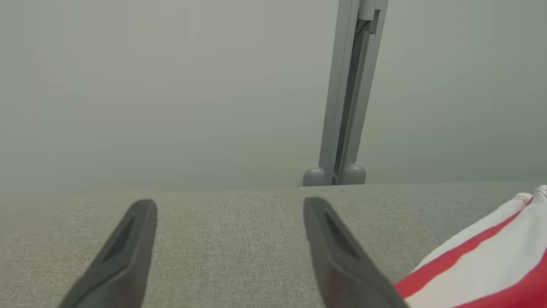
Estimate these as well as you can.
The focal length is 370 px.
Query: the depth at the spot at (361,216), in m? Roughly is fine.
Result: 0.34
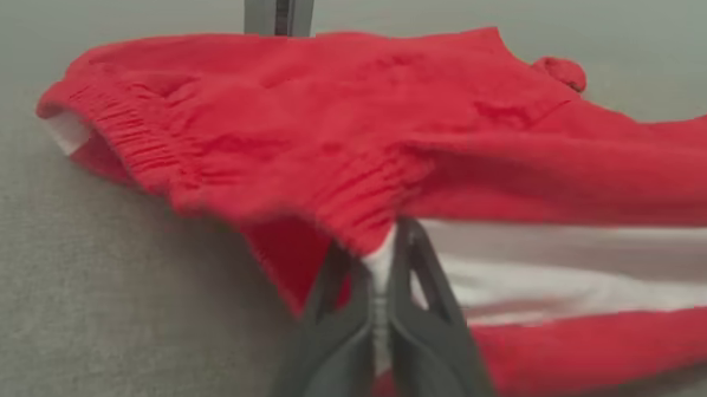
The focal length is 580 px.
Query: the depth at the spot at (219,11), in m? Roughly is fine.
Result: 0.57
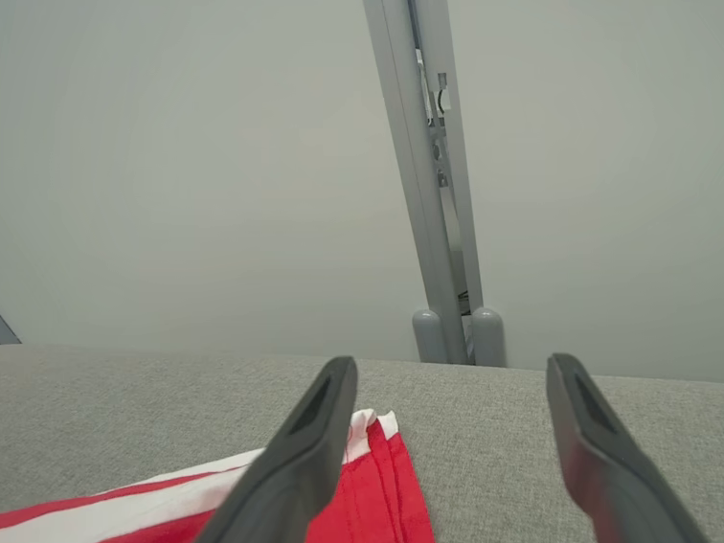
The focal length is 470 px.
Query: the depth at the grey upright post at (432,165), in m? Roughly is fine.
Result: 0.51
